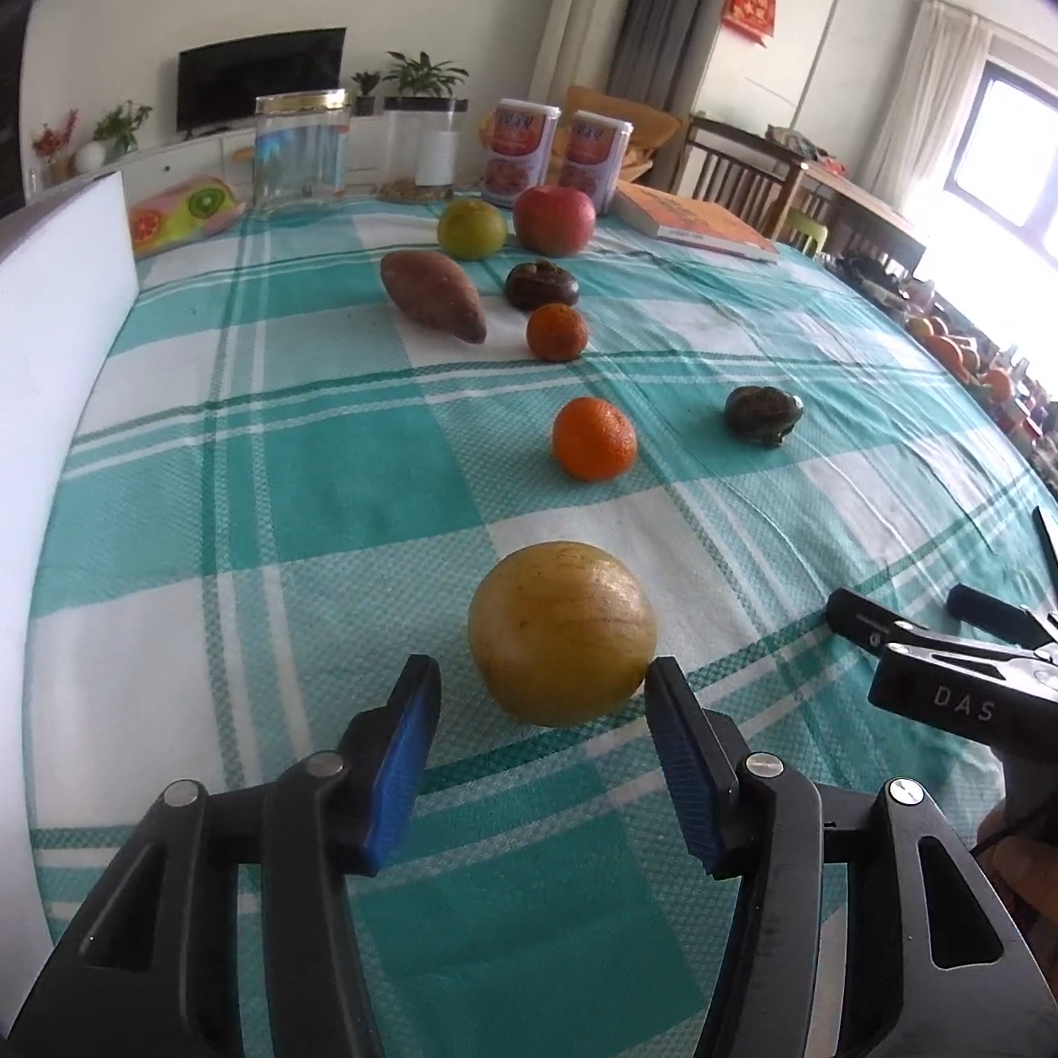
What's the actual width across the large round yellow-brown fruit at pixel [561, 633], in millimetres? 42 millimetres
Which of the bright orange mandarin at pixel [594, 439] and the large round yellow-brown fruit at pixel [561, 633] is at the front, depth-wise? the large round yellow-brown fruit
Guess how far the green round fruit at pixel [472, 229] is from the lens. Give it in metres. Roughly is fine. 0.30 metres
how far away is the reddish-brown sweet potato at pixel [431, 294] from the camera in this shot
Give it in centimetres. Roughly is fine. 23 centimetres
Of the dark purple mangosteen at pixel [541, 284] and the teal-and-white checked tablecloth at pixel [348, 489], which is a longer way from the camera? the dark purple mangosteen
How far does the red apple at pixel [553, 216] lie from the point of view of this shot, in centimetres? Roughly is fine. 32 centimetres
